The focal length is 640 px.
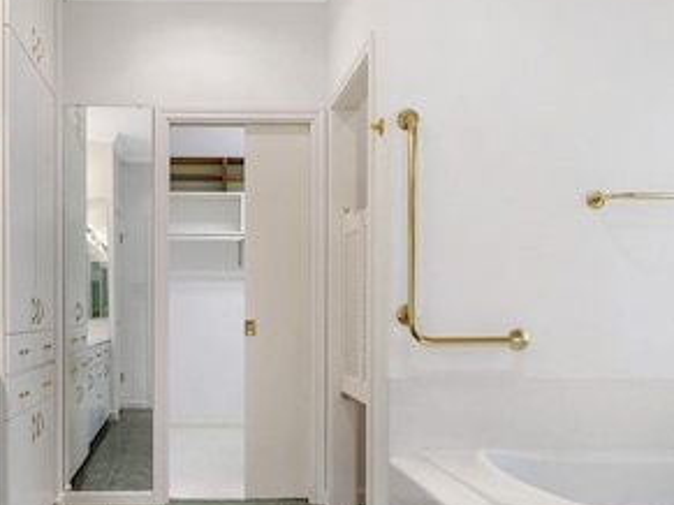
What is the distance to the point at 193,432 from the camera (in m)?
5.52

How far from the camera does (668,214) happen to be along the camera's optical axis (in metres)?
2.66

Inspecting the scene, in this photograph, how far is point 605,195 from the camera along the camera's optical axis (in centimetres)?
258

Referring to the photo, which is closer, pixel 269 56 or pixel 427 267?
pixel 427 267

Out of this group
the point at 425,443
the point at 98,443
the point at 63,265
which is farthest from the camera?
the point at 98,443

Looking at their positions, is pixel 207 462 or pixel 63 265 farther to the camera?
pixel 207 462

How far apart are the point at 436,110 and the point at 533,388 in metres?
1.06

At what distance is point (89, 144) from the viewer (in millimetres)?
3795

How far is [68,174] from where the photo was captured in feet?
10.9

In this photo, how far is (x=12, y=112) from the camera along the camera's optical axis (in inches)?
97.7

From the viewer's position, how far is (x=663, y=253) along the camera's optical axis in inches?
104

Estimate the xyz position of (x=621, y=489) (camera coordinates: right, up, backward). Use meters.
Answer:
(0.96, -0.84, -2.37)

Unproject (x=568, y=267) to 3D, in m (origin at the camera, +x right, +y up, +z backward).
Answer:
(0.80, -0.08, -2.55)

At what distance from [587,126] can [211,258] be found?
4.04 m

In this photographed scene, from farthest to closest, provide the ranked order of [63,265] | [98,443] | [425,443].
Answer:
[98,443]
[63,265]
[425,443]

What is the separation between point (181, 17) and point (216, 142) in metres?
2.32

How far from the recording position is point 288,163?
363cm

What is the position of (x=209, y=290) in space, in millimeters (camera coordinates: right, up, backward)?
(-1240, -372, -6032)

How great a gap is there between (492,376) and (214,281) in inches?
158

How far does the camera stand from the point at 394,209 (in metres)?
2.43

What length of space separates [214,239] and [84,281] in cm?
234

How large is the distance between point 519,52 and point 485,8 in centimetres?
20

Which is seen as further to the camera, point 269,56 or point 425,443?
point 269,56
